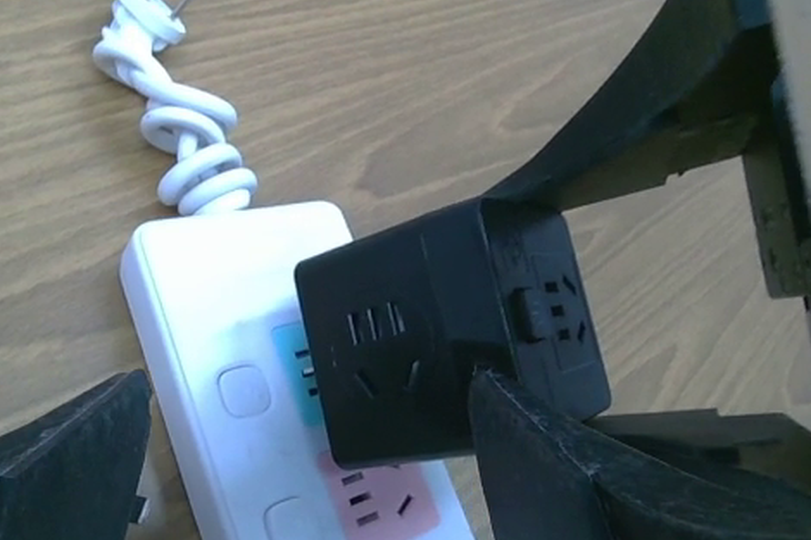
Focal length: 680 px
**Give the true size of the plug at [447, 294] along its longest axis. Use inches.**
It's 3.0 in long.

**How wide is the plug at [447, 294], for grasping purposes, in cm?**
4.7 cm wide.

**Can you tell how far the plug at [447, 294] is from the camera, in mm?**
I'd say 160 mm.

